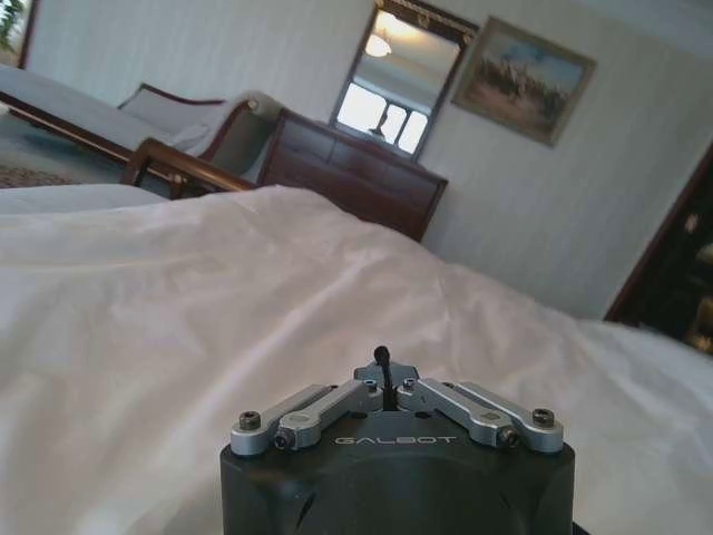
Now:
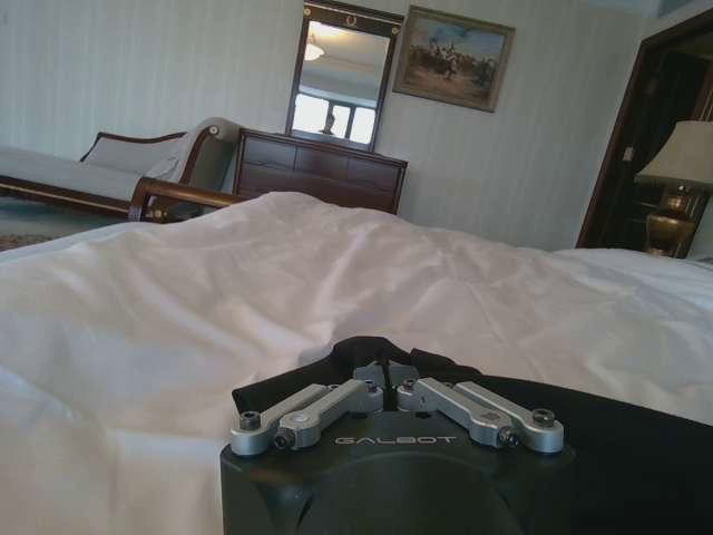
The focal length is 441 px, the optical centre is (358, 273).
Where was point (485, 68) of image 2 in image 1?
[554, 98]
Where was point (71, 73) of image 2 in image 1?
[129, 17]
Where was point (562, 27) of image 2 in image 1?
[649, 71]
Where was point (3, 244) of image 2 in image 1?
[13, 177]
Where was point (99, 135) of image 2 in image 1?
[142, 86]
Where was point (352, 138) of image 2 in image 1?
[399, 143]
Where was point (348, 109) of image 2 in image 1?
[403, 112]
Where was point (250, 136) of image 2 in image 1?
[290, 119]
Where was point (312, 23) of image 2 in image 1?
[383, 15]
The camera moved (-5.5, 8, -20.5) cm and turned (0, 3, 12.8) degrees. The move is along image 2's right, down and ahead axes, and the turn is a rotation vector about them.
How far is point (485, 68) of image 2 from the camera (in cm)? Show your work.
Same point in image 1: (554, 98)
Lens distortion: small
Corrected for the turn = (554, 98) rotated by (0, -3, -12.8) degrees = (485, 66)
Shift in y = 66 − 68 = -2 px, too small to triangulate
Estimated depth ≈ 333.3 cm
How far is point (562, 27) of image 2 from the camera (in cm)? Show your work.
Same point in image 1: (649, 71)
Lens distortion: small
Corrected for the turn = (649, 71) rotated by (0, -3, -12.8) degrees = (567, 22)
Shift in x = 567 − 562 = 5 px, too small to triangulate
Estimated depth ≈ 327.4 cm
